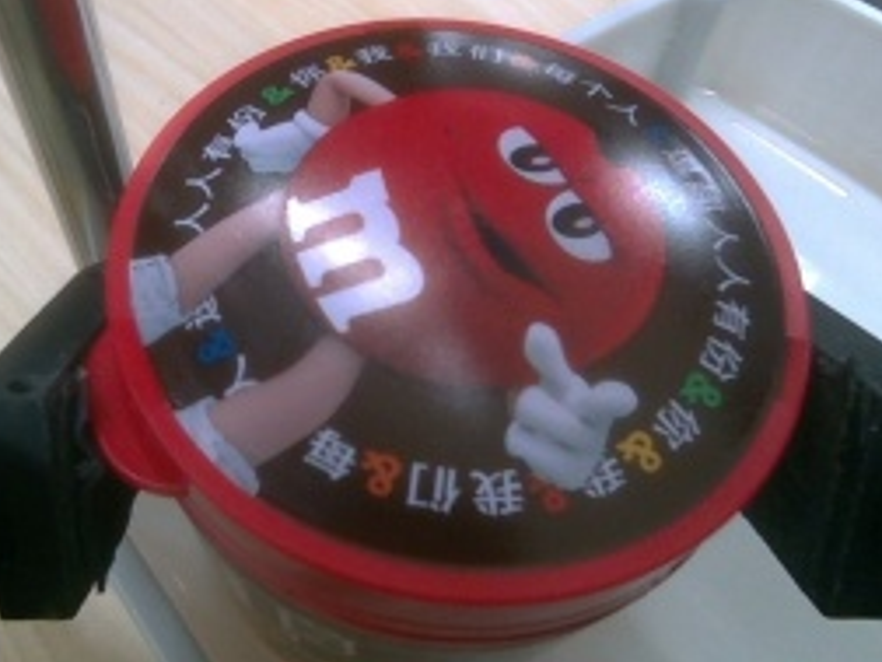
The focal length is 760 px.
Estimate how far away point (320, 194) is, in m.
0.077
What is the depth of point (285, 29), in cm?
29.1
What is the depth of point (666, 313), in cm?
7.2
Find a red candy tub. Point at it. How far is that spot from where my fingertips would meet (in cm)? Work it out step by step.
Where the fingertips would meet: pixel (408, 289), depth ≈ 11.2 cm
Red candy tub: pixel (449, 366), depth ≈ 6.7 cm
Ahead = object depth − fingertip depth = 6.7 − 11.2 = -4.5 cm
Right of the fingertips ≈ 0.0 cm
Down from the fingertips ≈ 0.4 cm
Total distance = √(ahead² + right² + down²) = √((-4.5)² + 0.0² + 0.4²) = 4.5 cm
